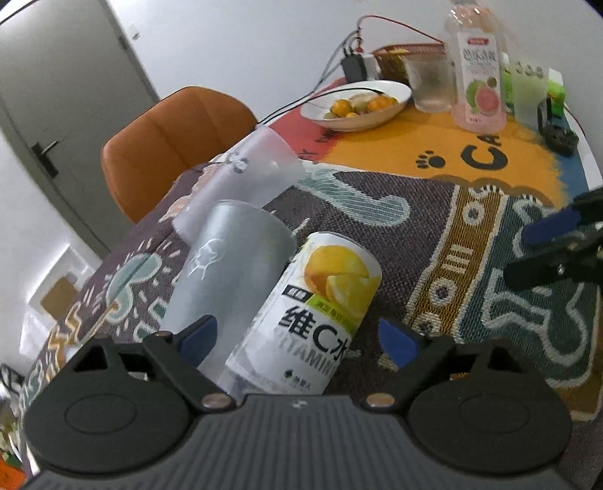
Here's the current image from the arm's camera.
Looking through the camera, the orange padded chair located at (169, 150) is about 67.8cm away.
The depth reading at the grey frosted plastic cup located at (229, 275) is 19.2cm.
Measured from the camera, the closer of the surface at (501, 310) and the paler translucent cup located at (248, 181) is the surface at (501, 310).
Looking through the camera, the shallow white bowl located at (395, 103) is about 40.2cm away.
